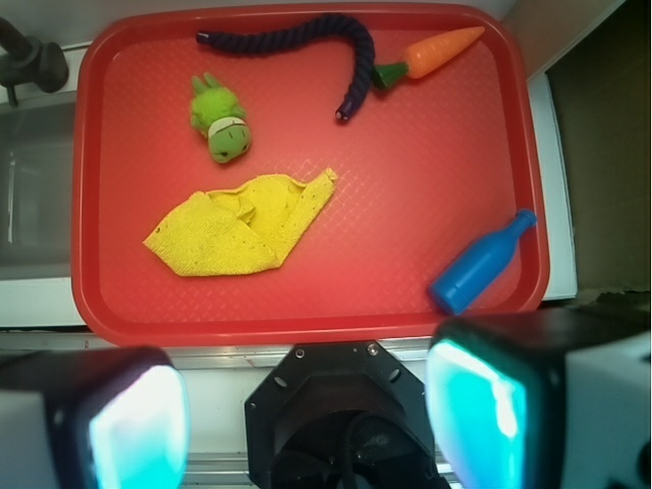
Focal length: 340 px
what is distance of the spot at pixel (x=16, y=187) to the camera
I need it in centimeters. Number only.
32.0
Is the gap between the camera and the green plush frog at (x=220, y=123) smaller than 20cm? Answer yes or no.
No.
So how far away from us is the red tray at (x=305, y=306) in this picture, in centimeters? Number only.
30.4
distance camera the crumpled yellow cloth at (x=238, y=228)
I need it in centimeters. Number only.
29.6
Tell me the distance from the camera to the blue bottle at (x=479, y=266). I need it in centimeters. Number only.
28.1
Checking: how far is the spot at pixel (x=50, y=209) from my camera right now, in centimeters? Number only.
31.8
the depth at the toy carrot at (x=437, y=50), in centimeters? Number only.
30.6
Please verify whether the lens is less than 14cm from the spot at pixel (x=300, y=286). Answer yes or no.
No.
